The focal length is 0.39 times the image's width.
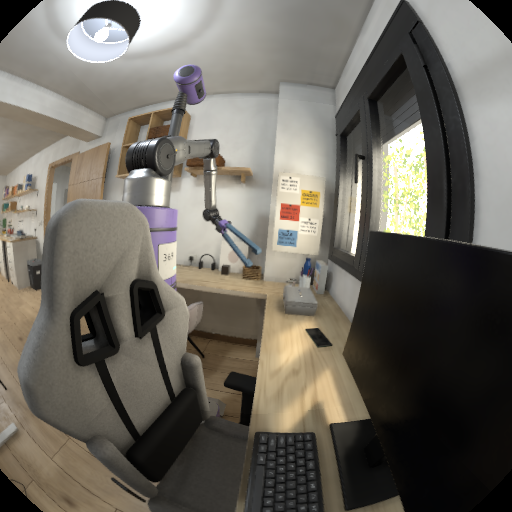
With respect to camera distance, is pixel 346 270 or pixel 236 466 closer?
pixel 236 466

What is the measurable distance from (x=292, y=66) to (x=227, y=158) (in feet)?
3.25

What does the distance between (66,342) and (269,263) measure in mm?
1410

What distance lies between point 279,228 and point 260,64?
4.451 feet

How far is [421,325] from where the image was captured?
8.10 inches

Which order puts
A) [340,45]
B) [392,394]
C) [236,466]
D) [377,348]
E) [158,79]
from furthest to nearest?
[158,79] → [340,45] → [236,466] → [377,348] → [392,394]

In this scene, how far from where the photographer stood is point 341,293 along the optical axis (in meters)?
1.12

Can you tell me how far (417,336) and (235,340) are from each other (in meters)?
1.88

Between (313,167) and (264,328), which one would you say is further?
(313,167)

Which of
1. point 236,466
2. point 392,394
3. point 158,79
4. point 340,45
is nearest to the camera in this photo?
point 392,394

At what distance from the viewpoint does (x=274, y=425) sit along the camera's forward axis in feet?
1.16

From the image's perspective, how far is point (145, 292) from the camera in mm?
400

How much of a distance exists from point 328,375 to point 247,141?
1.77m

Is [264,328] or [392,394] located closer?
[392,394]

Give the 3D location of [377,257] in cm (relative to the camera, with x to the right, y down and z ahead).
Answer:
(25.9, 0.3, 37.4)

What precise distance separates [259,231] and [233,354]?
3.771ft

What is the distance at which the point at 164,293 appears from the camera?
0.42 meters

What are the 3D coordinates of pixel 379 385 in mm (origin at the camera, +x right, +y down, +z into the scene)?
(227, 238, 265)

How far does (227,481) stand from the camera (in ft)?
1.04

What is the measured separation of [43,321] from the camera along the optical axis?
158mm

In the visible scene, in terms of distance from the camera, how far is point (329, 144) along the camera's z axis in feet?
4.40

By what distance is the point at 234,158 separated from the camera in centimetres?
161.6

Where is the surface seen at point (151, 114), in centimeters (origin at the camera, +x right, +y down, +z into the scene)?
(-100.8, -136.5, 141.3)
